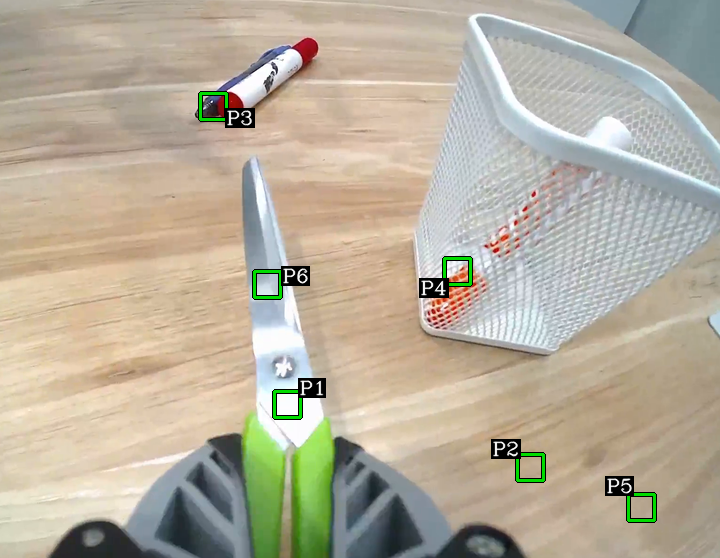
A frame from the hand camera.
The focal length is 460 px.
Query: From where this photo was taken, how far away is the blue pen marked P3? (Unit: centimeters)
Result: 29.1 centimeters.
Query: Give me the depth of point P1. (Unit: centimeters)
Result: 11.9 centimeters.
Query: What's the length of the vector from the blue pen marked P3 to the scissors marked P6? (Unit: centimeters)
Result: 20.0 centimeters.
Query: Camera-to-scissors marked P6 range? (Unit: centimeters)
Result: 14.2 centimeters.
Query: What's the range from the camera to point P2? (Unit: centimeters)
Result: 18.2 centimeters.
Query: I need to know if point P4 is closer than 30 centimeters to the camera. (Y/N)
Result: Y.
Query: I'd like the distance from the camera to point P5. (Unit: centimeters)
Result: 18.2 centimeters.
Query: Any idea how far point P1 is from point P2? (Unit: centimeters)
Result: 11.6 centimeters.
